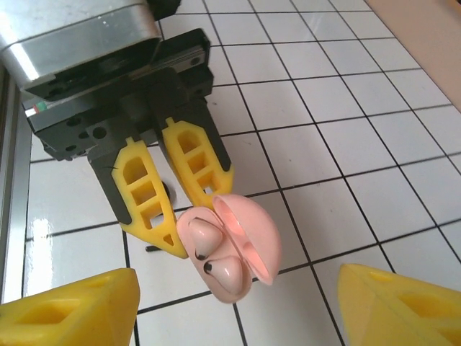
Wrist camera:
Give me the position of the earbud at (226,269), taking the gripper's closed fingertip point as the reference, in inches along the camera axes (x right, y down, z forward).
(-0.1, 0.3, 1.3)
